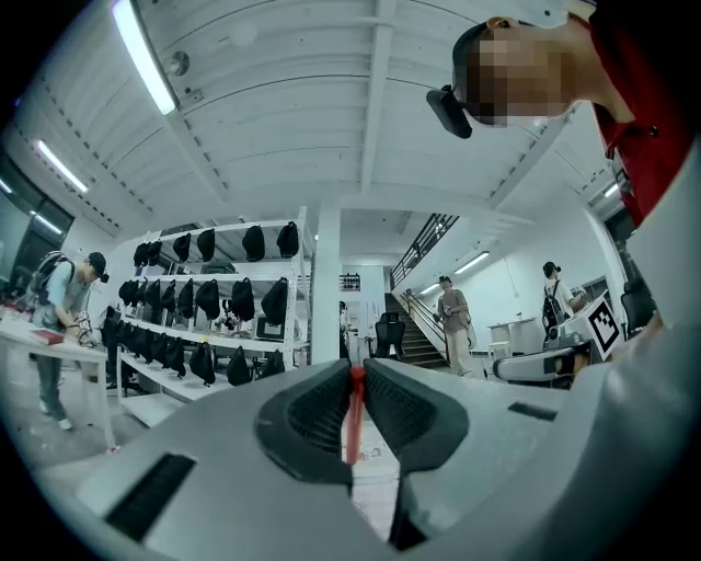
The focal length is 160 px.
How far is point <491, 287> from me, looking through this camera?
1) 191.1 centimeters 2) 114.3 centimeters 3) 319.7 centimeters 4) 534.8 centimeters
3) 319.7 centimeters
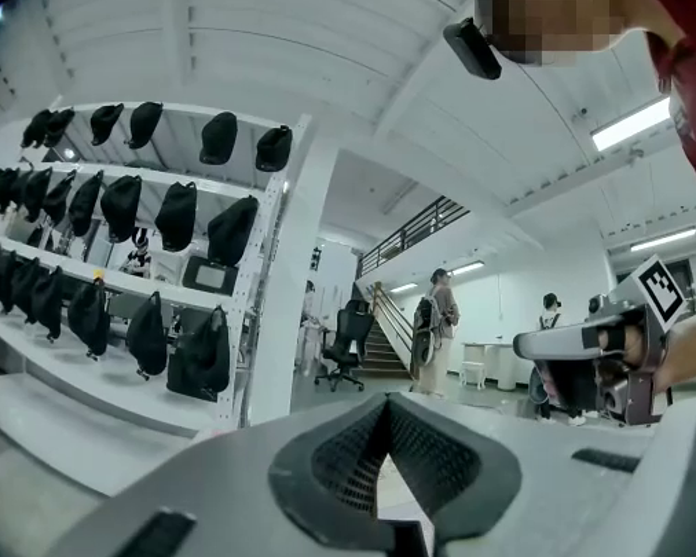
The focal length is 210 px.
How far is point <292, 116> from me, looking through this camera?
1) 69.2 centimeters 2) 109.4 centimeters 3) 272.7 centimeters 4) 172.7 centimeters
4) 172.7 centimeters
